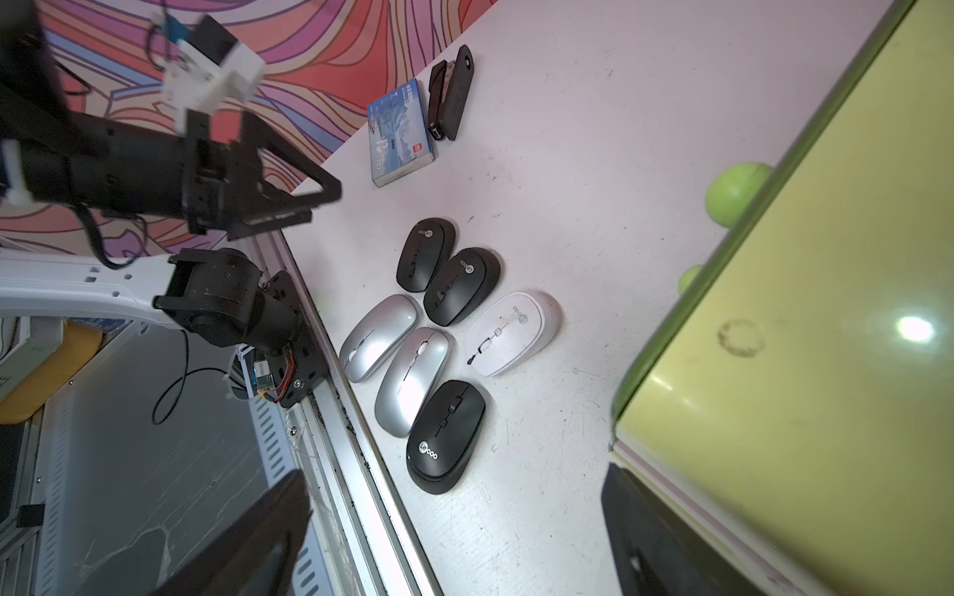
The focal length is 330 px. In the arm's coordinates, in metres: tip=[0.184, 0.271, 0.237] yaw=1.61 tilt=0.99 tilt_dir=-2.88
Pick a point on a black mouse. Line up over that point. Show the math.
Black mouse: pixel (442, 439)
Where the gripper would land: (549, 490)
Error right in the image ≈ -0.091 m
Error up in the image ≈ 0.038 m
Image right, in the arm's axes = (cos(yaw), sin(yaw)) = (cos(1.61), sin(1.61)) = (-0.039, 0.999)
Image up, in the arm's axes = (-sin(yaw), cos(yaw)) = (-0.999, -0.039)
Move = error right * image right + error up * image up = -0.091 * (-0.039, 0.999) + 0.038 * (-0.999, -0.039) = (-0.034, -0.092) m
Target = tip + move = (0.184, 0.271) + (-0.034, -0.092) = (0.150, 0.179) m
Length of the move = sqrt((-0.034)^2 + (-0.092)^2) = 0.098 m
Lined up to begin with (within 0.02 m)? 0.098 >= 0.02, so no
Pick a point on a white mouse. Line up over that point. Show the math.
White mouse: pixel (512, 332)
Where the gripper would land: (549, 490)
Error right in the image ≈ -0.018 m
Error up in the image ≈ 0.127 m
Image right, in the arm's axes = (cos(yaw), sin(yaw)) = (cos(1.61), sin(1.61)) = (-0.039, 0.999)
Image up, in the arm's axes = (-sin(yaw), cos(yaw)) = (-0.999, -0.039)
Move = error right * image right + error up * image up = -0.018 * (-0.039, 0.999) + 0.127 * (-0.999, -0.039) = (-0.126, -0.023) m
Target = tip + move = (0.184, 0.271) + (-0.126, -0.023) = (0.058, 0.248) m
Length of the move = sqrt((-0.126)^2 + (-0.023)^2) = 0.128 m
Lined up to begin with (within 0.02 m)? 0.128 >= 0.02, so no
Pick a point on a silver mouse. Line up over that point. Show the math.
Silver mouse: pixel (415, 367)
Where the gripper would land: (549, 490)
Error right in the image ≈ -0.126 m
Error up in the image ≈ 0.107 m
Image right, in the arm's axes = (cos(yaw), sin(yaw)) = (cos(1.61), sin(1.61)) = (-0.039, 0.999)
Image up, in the arm's axes = (-sin(yaw), cos(yaw)) = (-0.999, -0.039)
Move = error right * image right + error up * image up = -0.126 * (-0.039, 0.999) + 0.107 * (-0.999, -0.039) = (-0.102, -0.130) m
Target = tip + move = (0.184, 0.271) + (-0.102, -0.130) = (0.082, 0.141) m
Length of the move = sqrt((-0.102)^2 + (-0.130)^2) = 0.165 m
Lined up to begin with (within 0.02 m)? 0.165 >= 0.02, so no
